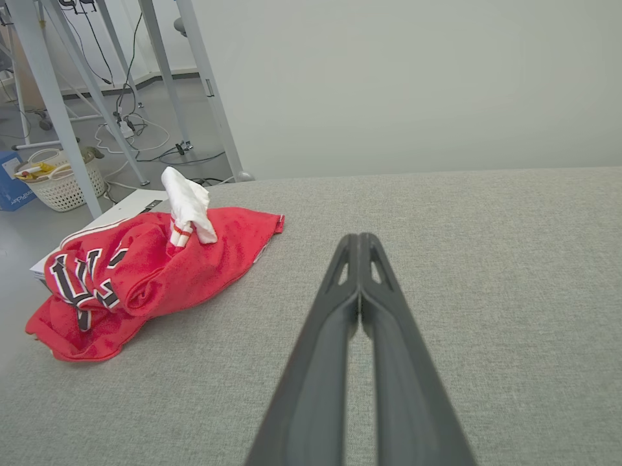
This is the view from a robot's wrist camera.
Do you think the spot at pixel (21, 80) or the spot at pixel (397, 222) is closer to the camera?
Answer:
the spot at pixel (397, 222)
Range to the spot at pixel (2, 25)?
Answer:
1.800 m
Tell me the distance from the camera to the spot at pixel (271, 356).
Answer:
0.247 m
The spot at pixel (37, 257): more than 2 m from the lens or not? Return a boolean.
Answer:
false
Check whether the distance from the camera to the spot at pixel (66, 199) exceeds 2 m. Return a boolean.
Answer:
false
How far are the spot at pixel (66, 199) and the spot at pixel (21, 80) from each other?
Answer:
1.440 m
